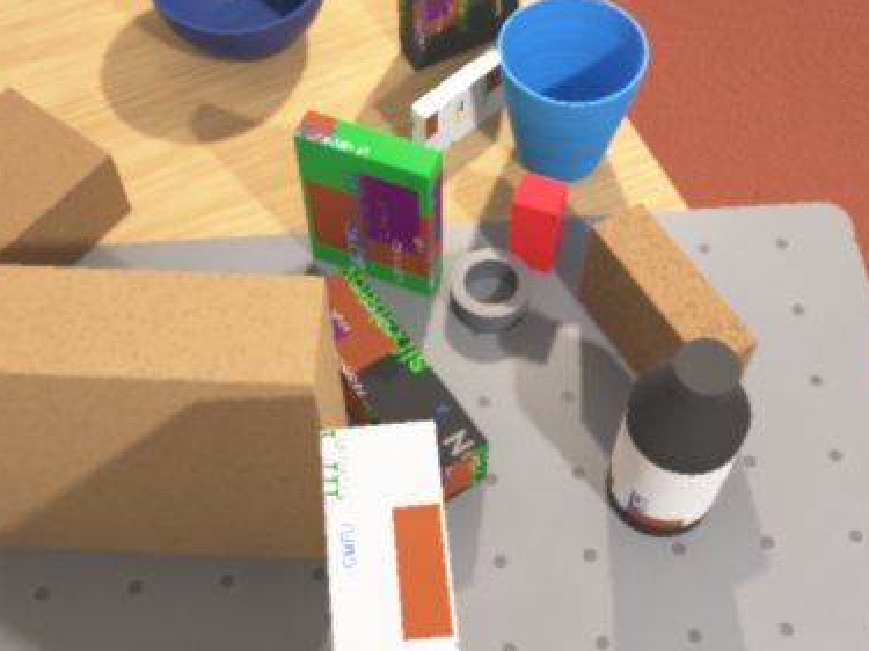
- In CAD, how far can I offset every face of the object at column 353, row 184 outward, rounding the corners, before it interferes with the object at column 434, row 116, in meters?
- ~0.073 m
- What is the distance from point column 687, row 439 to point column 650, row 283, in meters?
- ~0.112 m
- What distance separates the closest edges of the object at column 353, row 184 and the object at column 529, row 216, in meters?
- ~0.040 m
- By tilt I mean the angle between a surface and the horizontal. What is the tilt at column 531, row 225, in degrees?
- ~90°
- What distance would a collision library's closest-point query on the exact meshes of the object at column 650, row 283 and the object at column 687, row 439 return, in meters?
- ~0.008 m
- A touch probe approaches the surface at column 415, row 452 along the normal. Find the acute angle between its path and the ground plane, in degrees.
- ~90°
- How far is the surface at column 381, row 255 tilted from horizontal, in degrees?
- ~90°
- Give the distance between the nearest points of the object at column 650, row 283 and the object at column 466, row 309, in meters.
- ~0.029 m
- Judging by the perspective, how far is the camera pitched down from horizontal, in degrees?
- ~58°
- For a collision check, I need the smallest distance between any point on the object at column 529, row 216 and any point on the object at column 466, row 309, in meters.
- ~0.005 m
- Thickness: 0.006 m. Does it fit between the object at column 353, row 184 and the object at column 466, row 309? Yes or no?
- yes
